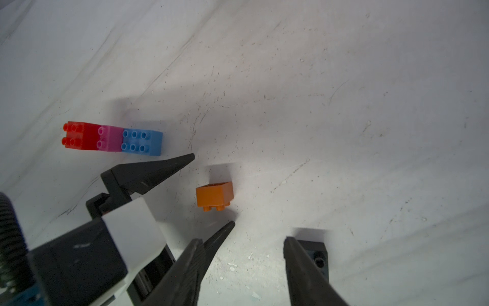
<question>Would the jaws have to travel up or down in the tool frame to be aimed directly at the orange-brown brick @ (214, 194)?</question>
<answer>Down</answer>
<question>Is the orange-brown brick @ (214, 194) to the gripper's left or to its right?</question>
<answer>Left</answer>
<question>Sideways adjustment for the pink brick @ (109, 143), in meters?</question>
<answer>Left: 0.172 m</answer>
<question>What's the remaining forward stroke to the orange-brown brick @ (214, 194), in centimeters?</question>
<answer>7.9 cm</answer>
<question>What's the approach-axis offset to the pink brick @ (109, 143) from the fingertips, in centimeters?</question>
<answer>13.7 cm</answer>
